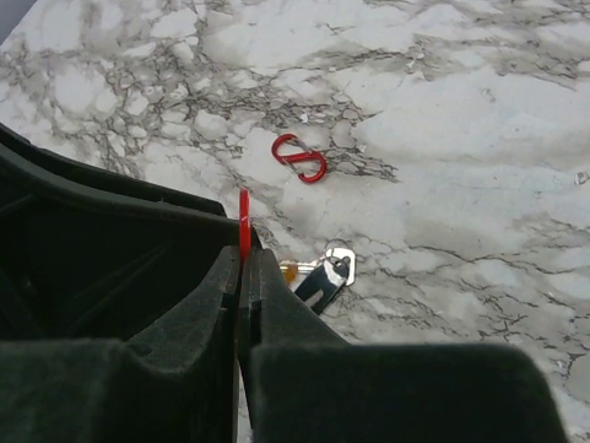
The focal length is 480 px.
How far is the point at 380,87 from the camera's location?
35.1 centimetres

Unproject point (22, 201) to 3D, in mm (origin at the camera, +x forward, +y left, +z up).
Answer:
(122, 71, 5)

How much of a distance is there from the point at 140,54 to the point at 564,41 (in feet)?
1.204

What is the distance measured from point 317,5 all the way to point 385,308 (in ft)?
0.879

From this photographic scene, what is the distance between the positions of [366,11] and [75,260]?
0.331 metres

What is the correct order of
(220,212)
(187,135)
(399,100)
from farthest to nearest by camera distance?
1. (187,135)
2. (399,100)
3. (220,212)

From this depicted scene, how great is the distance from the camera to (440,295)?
0.917 feet

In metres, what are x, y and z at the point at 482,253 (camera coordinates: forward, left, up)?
(0.281, -0.106, -0.018)

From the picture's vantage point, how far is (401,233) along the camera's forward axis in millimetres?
302

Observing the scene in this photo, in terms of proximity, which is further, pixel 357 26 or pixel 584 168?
pixel 357 26

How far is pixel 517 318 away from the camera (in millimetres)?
262

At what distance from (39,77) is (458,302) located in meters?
0.490

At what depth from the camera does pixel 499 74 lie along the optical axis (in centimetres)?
32.2

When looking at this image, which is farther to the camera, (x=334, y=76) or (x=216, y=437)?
(x=334, y=76)

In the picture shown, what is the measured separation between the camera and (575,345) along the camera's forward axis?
0.248 meters

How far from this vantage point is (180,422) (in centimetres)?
5.2

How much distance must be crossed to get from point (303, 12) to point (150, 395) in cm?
42.0

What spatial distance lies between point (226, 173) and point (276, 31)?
0.464ft

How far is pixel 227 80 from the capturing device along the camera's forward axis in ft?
1.340

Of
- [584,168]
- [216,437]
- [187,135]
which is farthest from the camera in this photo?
[187,135]

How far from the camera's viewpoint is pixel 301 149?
13.90 inches

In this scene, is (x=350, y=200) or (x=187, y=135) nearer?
(x=350, y=200)

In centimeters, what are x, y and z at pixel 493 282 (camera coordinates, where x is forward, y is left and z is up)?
(27.3, -10.9, -3.3)
